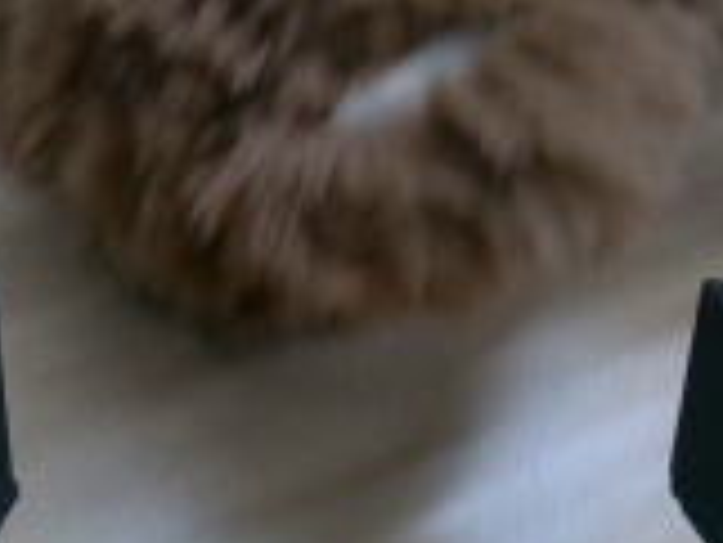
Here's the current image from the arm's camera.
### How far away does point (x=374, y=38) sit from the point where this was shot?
14.4 cm.

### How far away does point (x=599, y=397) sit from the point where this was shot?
19.3 cm.

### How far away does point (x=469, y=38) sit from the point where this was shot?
14.6 cm.

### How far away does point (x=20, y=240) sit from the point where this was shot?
19.8 cm.

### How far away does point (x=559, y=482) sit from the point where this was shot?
18.1 cm.

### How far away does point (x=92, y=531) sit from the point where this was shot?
16.2 cm.

